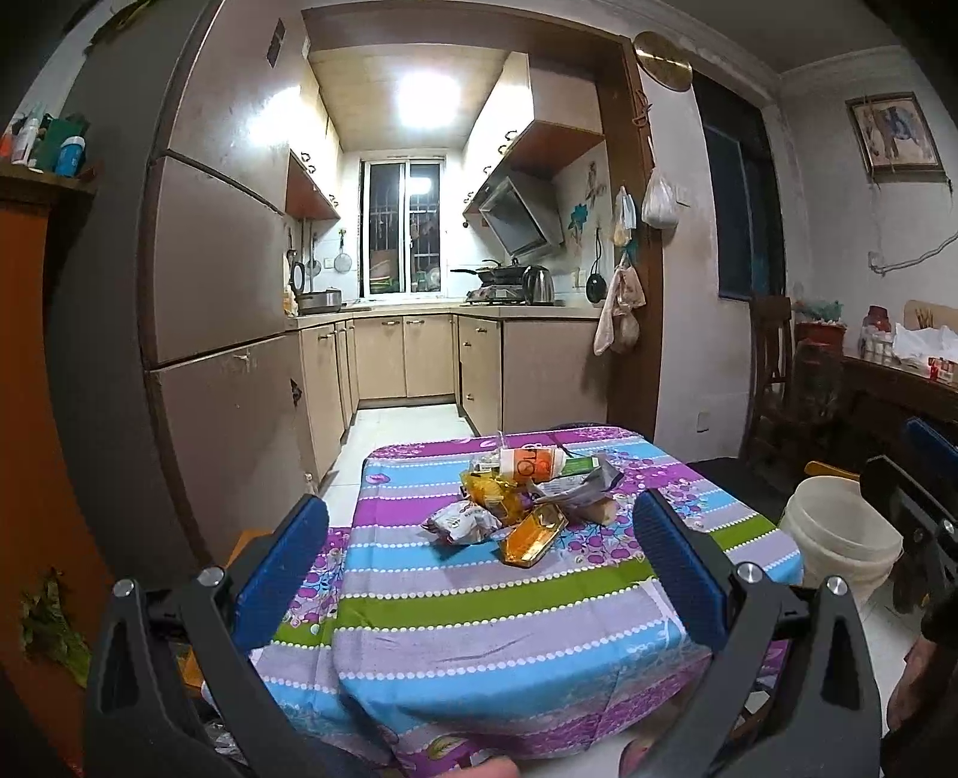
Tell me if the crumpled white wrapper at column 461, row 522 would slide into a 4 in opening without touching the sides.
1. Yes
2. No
1
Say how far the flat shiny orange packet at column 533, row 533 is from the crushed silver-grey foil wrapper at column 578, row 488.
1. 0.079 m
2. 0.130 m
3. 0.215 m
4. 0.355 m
1
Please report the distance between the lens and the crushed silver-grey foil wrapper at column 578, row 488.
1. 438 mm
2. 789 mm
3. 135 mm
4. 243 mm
1
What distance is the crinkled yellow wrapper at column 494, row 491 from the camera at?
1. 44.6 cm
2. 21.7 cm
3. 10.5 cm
1
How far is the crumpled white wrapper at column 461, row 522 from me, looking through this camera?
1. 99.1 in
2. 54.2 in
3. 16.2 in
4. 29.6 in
3
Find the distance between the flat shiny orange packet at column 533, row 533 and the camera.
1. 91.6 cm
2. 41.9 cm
2
